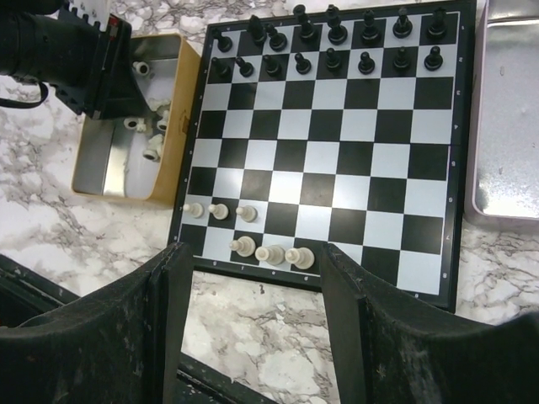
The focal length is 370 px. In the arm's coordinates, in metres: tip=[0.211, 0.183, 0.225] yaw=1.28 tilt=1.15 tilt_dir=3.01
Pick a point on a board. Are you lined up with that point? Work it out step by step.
Board: at (326, 146)
Going straight down, the gripper lands at: (336, 274)
Offset right in the image ~ -0.002 m
Offset up in the image ~ 0.119 m
Image right, in the arm's axes = (cos(yaw), sin(yaw)) = (cos(1.28), sin(1.28)) = (0.287, 0.958)
Image up, in the arm's axes = (-sin(yaw), cos(yaw)) = (-0.958, 0.287)
Move = offset right * image right + offset up * image up = -0.002 * (0.287, 0.958) + 0.119 * (-0.958, 0.287) = (-0.115, 0.032) m
New position = tip + move = (0.211, 0.183) + (-0.115, 0.032) = (0.096, 0.215) m
Distance to move = sqrt((-0.115)**2 + 0.032**2) = 0.119 m
Lined up (within 0.02 m)? 0.119 >= 0.02, so no
